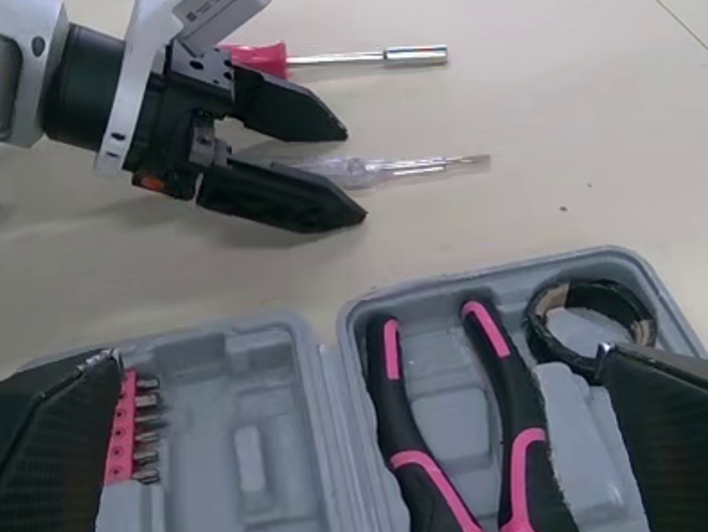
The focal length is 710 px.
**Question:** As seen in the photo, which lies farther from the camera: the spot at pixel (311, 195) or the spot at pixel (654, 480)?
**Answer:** the spot at pixel (311, 195)

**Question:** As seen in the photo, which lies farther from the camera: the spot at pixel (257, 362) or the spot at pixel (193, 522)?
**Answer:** the spot at pixel (257, 362)

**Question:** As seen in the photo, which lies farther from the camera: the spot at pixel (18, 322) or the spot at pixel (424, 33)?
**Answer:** the spot at pixel (424, 33)

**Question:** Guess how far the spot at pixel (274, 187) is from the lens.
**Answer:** 30.6 cm

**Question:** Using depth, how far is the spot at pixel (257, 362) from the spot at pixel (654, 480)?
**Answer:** 19.1 cm

